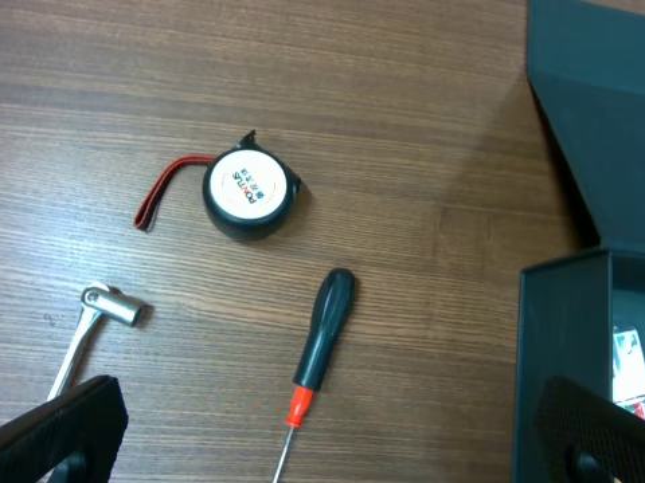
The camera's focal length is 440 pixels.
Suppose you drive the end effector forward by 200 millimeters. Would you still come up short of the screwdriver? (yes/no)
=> no
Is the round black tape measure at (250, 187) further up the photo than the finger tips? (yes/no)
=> yes
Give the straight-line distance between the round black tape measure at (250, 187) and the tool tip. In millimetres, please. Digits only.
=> 181
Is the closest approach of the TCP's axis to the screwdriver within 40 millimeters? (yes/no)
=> no
